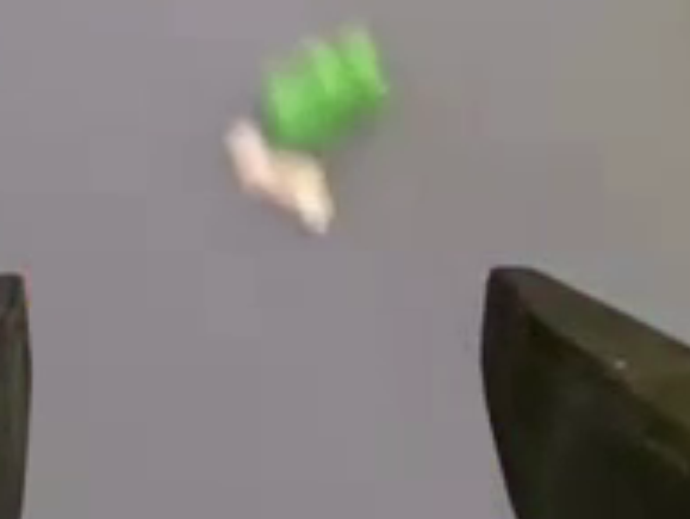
In this image, the depth of the surface at [119, 431] is roughly 27.1 cm.
The Euclidean distance from the surface at [212, 495] to the surface at [516, 391] measures 17.9 cm.
Along the camera's viewing axis, the surface at [677, 230] is 31.2 cm out.
The distance between the lens and the surface at [316, 263] is 29.3 cm.
In camera coordinates, the surface at [252, 445] has a depth of 27.5 cm.
Between the surface at [212, 495] and the surface at [516, 391], the one that lies farther from the camera is the surface at [212, 495].
